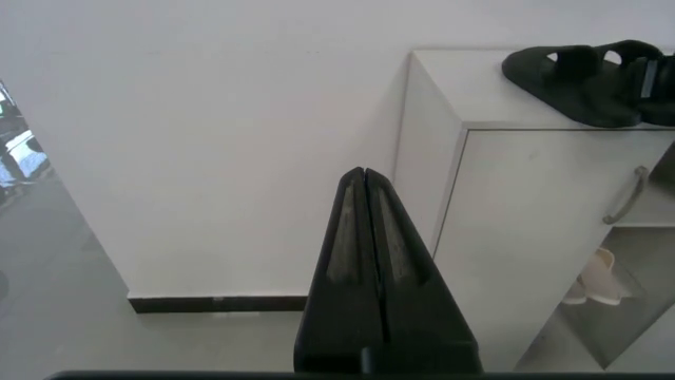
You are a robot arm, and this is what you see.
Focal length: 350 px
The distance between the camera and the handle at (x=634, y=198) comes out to 0.404 m.
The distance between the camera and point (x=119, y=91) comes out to 0.550 m.
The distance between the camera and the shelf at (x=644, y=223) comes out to 0.515 m.
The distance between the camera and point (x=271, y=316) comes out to 0.935 m.
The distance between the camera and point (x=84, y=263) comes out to 1.033 m.
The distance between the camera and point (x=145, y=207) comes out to 0.704 m.
